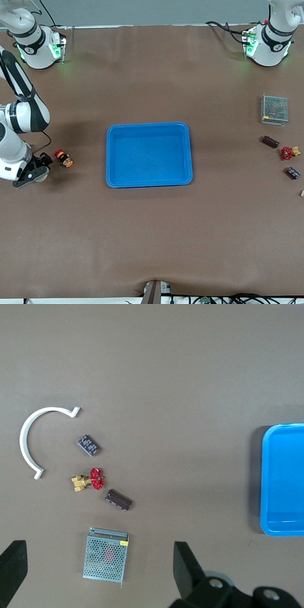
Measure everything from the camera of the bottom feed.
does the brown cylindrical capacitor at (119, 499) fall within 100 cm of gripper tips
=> Yes
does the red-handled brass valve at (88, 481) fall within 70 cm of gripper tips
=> Yes
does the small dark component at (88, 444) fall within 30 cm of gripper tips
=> No
